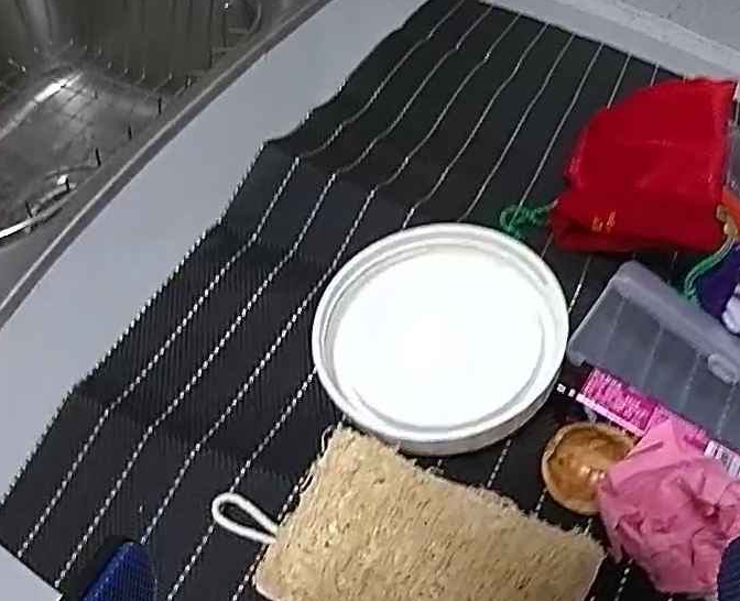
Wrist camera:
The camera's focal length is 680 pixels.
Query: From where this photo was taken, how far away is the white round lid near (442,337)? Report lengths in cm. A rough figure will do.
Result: 26 cm.
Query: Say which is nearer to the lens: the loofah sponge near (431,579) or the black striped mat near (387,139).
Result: The loofah sponge.
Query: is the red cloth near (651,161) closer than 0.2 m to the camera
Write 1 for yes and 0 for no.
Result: 0
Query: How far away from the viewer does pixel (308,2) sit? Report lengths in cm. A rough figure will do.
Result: 43 cm.
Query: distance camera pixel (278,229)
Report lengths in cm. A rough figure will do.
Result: 31 cm.
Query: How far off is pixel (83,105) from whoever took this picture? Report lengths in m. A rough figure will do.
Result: 0.58 m.
